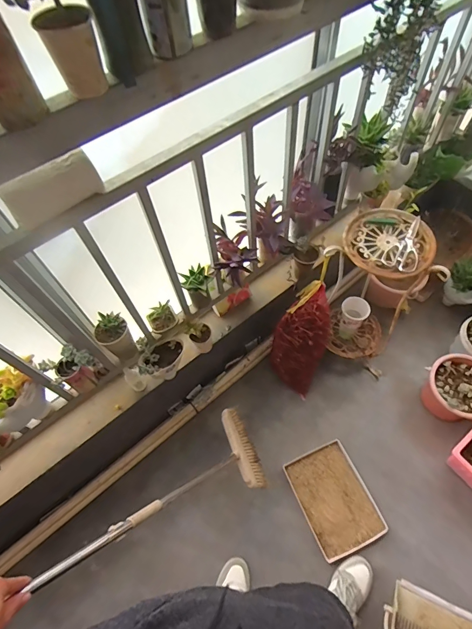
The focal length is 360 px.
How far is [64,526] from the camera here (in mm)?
1091

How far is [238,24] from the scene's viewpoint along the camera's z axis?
0.566 m

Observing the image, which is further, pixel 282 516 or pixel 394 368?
pixel 394 368

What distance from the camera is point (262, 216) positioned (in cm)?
104.3

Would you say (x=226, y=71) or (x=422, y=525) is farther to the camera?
(x=422, y=525)

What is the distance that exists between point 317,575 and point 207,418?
567 mm

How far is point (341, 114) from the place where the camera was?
977mm

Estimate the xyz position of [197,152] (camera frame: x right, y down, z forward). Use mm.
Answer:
(-74, -312, 696)

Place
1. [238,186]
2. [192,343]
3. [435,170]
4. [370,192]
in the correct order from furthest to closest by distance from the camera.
[435,170]
[370,192]
[192,343]
[238,186]

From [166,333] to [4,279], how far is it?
46.6 cm

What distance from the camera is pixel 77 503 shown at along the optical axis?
1.124m

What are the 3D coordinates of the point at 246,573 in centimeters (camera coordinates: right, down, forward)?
(3.1, 74.6, 103.6)

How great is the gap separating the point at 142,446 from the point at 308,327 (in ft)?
2.243

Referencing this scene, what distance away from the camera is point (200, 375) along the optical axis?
50.22 inches

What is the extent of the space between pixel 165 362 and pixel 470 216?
50.58 inches

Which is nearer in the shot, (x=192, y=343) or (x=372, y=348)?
(x=192, y=343)

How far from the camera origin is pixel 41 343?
831 mm

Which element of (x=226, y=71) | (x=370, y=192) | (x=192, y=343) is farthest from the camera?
(x=370, y=192)

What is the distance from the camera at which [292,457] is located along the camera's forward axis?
1203 mm

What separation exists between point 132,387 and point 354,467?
75.1 centimetres

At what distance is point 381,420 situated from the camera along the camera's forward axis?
46.83 inches

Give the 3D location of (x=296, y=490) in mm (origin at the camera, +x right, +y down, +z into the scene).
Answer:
(193, 563, 1150)

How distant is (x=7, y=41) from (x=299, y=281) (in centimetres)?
99.6
